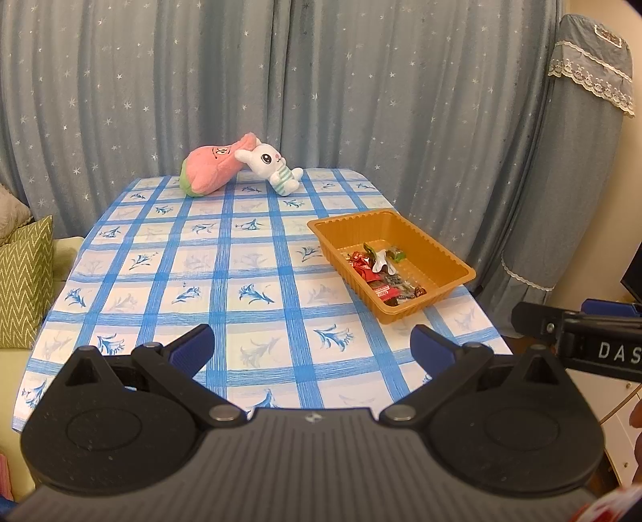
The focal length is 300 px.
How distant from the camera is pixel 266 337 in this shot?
1.408 ft

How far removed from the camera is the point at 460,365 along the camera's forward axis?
0.253ft

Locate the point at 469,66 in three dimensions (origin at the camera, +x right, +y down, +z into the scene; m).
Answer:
(0.655, -0.784, 0.945)

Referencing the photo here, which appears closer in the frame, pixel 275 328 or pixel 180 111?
pixel 275 328

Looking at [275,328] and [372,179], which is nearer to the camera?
[275,328]

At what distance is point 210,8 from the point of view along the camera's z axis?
0.681 metres

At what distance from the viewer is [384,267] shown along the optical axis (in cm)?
53.1

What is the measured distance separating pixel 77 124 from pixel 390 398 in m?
1.199

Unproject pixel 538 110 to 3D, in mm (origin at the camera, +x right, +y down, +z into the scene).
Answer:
(1087, -692, 1014)

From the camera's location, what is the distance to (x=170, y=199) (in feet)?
2.534

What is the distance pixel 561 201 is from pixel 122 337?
1.535 m

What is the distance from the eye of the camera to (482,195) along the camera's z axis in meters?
1.214

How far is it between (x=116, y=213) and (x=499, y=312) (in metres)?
1.716

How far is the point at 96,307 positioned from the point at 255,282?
0.303 meters

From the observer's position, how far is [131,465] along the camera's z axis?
3.8 centimetres

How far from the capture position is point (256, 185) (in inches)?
34.76

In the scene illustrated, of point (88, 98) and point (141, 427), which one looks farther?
point (88, 98)

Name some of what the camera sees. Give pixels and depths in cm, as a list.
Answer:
- blue-checked table (225, 281): 52.3 cm
- white rabbit plush (273, 165): 76.6 cm
- orange plastic tray (441, 257): 53.7 cm
- pink plush (211, 169): 73.9 cm
